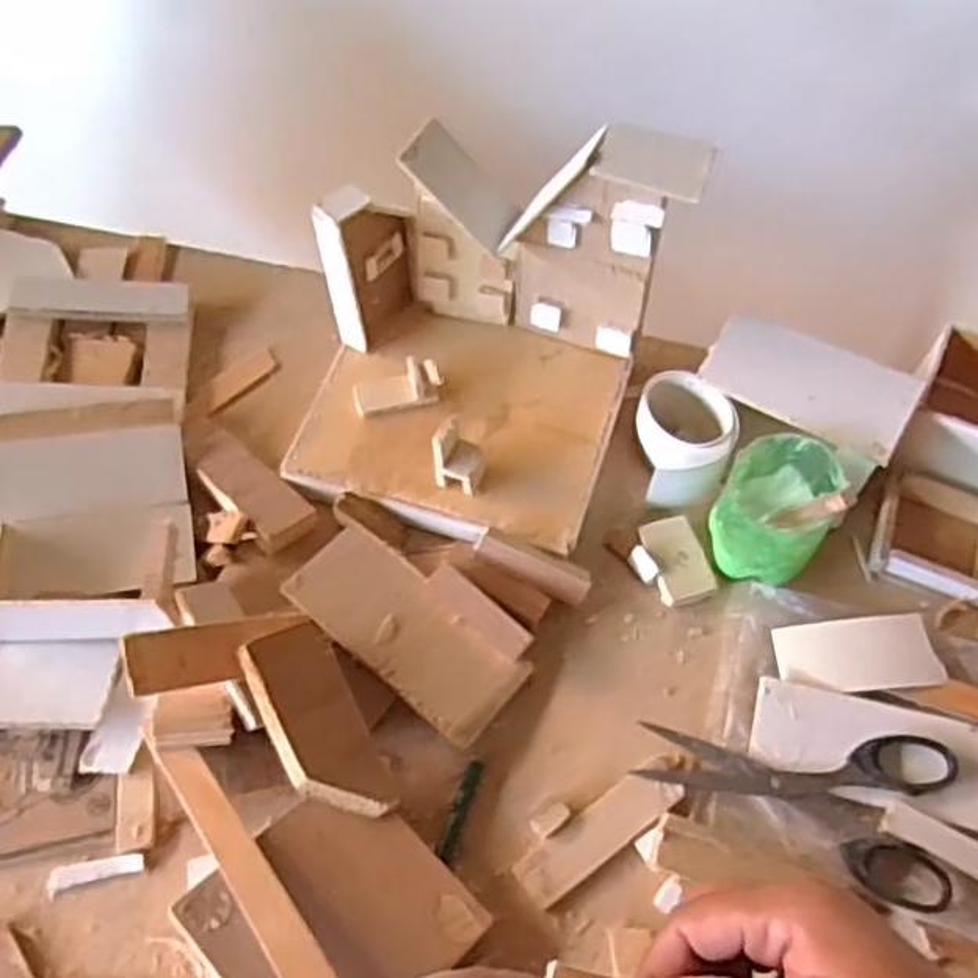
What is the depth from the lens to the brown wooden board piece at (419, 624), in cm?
48.7
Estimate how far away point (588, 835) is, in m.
0.449
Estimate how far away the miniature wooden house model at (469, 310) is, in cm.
50.3
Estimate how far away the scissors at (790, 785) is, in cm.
45.5
